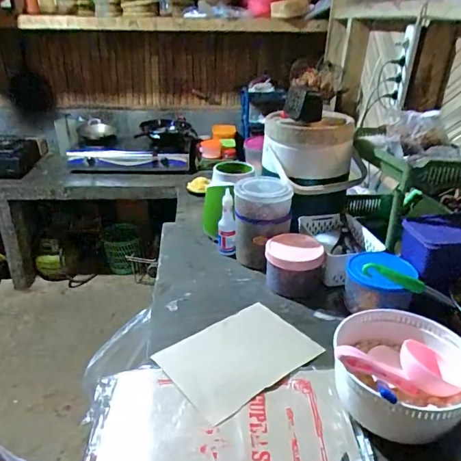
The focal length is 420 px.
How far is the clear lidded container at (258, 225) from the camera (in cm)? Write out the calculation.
Edges: (262, 175), (262, 271)
Real size ≈ 23.4 cm
Apparent size = 271 - 175 = 96 px
Depth = focal length × real size / apparent size = 420 × 23.4 / 96 = 102.4 cm
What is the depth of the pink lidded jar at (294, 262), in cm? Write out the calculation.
Edges: (294, 233), (294, 299)
Real size ≈ 14.9 cm
Apparent size = 299 - 233 = 66 px
Depth = focal length × real size / apparent size = 420 × 14.9 / 66 = 94.8 cm
